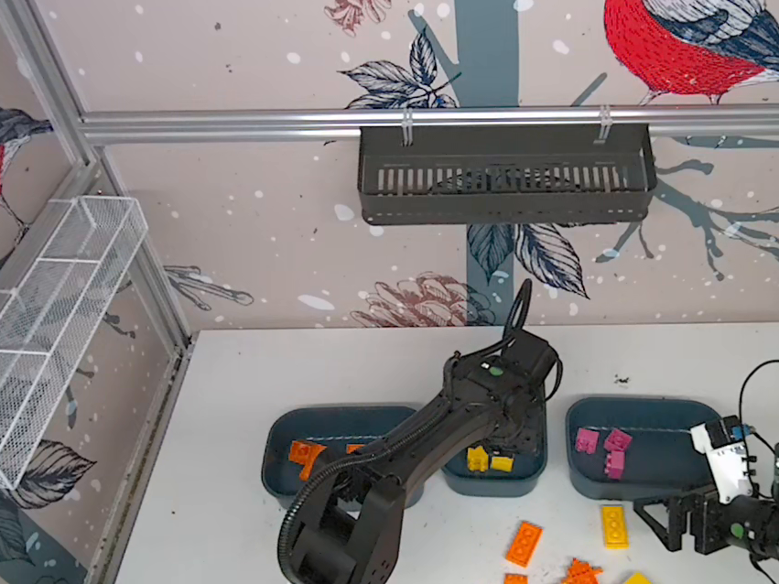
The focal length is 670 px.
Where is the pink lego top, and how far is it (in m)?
(618, 442), 1.061 m
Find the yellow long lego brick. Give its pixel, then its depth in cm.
(614, 520), 98.4 cm
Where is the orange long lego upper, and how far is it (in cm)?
(525, 537), 96.8 cm
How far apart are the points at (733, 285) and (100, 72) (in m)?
1.083
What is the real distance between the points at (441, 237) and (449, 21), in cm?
34.4
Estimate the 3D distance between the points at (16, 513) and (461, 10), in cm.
87.3
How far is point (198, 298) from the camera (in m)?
1.234
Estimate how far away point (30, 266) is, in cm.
82.3
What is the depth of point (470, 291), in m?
1.239
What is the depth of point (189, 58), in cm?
92.0
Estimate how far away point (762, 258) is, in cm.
118.2
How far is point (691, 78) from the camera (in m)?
0.951
